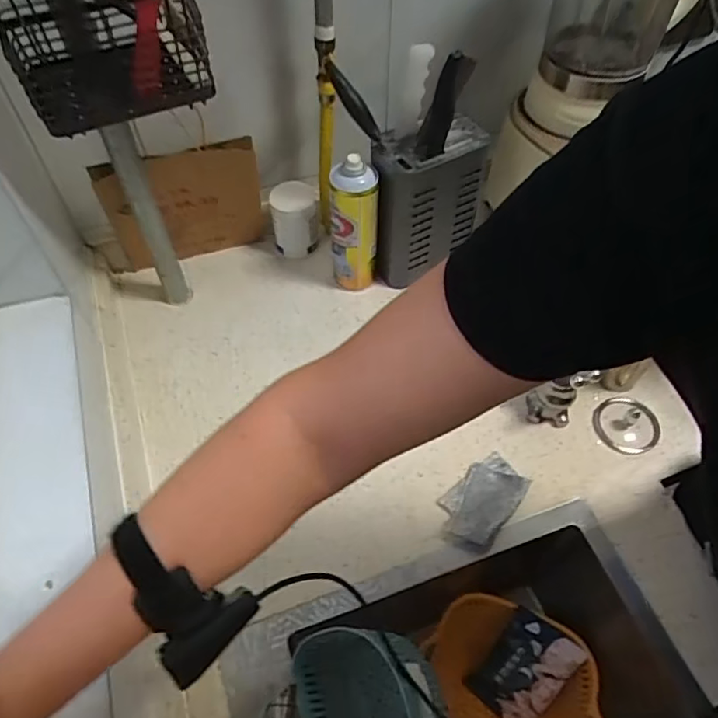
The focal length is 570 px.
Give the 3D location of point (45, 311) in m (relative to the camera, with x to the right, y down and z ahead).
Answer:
(-0.352, -0.053, 0.645)

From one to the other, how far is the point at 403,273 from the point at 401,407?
53.6cm

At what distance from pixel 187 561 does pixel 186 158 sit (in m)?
0.53

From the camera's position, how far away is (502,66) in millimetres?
887

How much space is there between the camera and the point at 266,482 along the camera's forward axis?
36.1 centimetres

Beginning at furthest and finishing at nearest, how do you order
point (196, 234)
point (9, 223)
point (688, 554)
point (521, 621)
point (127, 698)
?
point (196, 234) → point (521, 621) → point (688, 554) → point (9, 223) → point (127, 698)

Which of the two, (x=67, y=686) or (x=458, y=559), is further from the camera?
(x=458, y=559)

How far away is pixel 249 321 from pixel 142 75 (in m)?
0.38

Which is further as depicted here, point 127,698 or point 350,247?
point 350,247

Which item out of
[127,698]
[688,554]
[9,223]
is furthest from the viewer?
[688,554]

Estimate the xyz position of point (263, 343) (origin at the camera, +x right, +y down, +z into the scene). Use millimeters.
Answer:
(-135, -23, 817)

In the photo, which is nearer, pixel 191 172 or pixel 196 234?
pixel 191 172

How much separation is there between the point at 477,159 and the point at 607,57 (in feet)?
0.61

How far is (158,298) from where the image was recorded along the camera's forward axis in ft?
2.82

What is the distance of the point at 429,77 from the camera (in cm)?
67.3

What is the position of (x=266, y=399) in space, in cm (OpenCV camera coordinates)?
(-6.1, 2.6, 37.6)

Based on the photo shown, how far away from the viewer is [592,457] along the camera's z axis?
70.0cm

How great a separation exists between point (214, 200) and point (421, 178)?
0.30 m

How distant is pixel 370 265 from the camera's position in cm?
81.9

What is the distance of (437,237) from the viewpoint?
2.681ft

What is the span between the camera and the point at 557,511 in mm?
668

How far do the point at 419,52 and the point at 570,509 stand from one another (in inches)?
21.76

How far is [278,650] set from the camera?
0.58 metres
